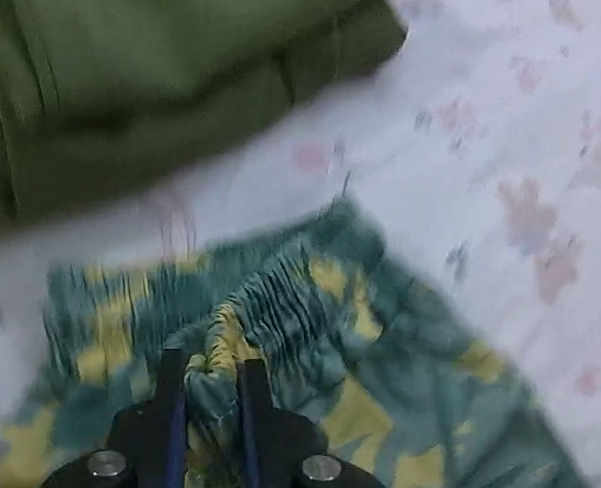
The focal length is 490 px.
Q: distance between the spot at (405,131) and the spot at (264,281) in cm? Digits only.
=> 14.8
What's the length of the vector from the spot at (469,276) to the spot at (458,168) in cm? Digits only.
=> 6.6
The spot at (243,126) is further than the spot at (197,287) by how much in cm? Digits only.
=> 5.9
